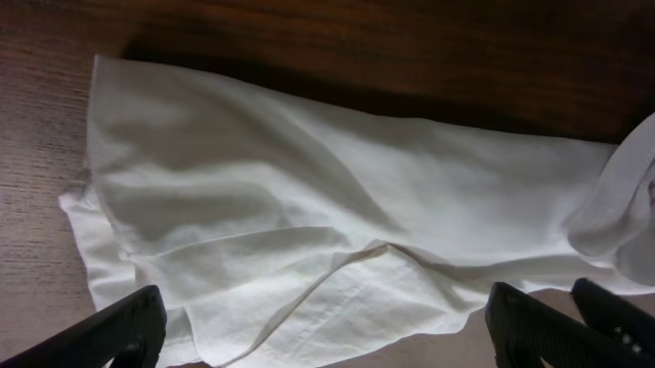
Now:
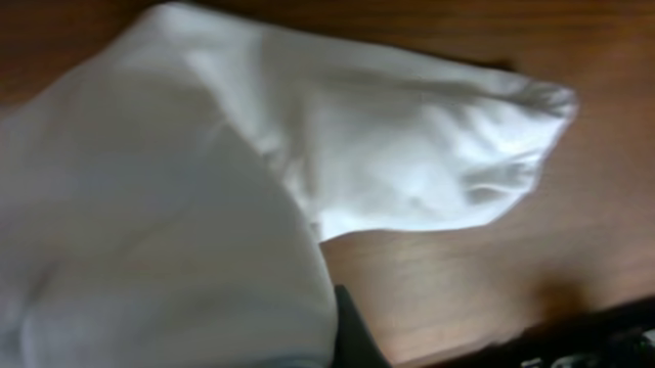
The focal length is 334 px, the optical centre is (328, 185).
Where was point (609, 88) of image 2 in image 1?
out of view
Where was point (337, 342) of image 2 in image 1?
on the gripper
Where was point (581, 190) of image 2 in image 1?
out of view
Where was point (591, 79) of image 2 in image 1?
out of view
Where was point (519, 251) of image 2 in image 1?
hidden
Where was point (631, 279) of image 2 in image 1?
out of view
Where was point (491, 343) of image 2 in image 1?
out of view
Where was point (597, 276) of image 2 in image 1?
out of view
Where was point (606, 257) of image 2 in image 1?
out of view
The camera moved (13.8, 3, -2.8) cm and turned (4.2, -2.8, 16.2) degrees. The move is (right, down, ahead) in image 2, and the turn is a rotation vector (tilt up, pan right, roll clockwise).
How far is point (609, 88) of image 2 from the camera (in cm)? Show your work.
Same point in image 1: out of view, so can't triangulate
Depth by eye ≈ 26.8 cm
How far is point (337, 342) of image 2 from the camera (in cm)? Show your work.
Same point in image 1: it moves with the camera, so can't triangulate
Depth by eye ≈ 6.3 cm
